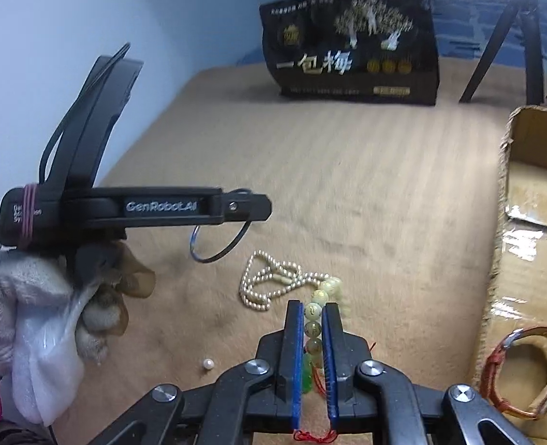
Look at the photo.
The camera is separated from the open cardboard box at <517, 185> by 195 millimetres.
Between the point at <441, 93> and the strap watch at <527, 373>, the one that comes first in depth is the strap watch at <527, 373>.
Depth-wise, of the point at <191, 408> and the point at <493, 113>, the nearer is the point at <191, 408>.
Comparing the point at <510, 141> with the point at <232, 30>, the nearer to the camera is the point at <510, 141>.
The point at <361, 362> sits 76 millimetres from the camera.
